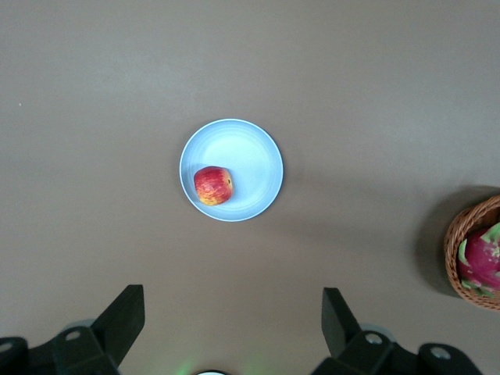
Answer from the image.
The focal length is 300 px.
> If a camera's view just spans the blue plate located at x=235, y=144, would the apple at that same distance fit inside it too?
yes
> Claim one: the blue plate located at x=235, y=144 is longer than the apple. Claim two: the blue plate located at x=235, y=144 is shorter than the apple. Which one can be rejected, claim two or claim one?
claim two
